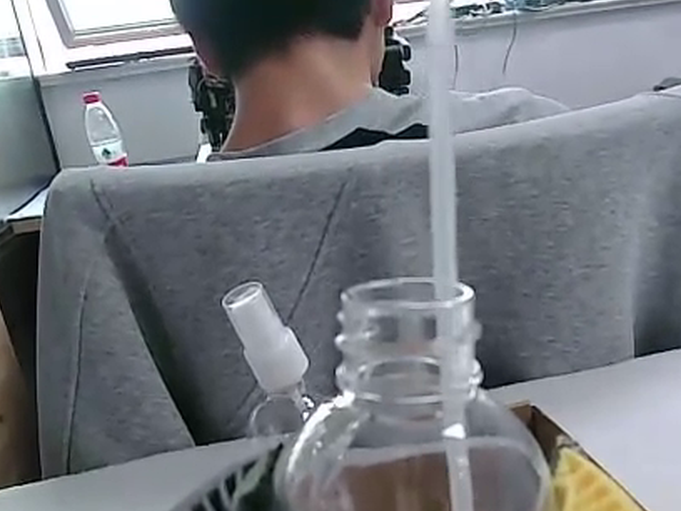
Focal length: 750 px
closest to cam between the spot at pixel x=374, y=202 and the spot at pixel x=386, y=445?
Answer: the spot at pixel x=386, y=445
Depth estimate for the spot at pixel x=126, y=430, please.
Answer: approximately 47.1 cm
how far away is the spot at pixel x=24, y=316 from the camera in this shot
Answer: approximately 116.1 cm
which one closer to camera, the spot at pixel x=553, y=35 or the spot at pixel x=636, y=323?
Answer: the spot at pixel x=636, y=323
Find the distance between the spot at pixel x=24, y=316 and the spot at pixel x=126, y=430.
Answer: approximately 77.2 cm
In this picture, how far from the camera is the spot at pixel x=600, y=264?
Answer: approximately 48.8 cm
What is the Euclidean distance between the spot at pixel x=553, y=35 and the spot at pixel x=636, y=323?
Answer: approximately 177.8 cm
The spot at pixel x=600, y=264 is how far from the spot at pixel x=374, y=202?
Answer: approximately 16.1 cm
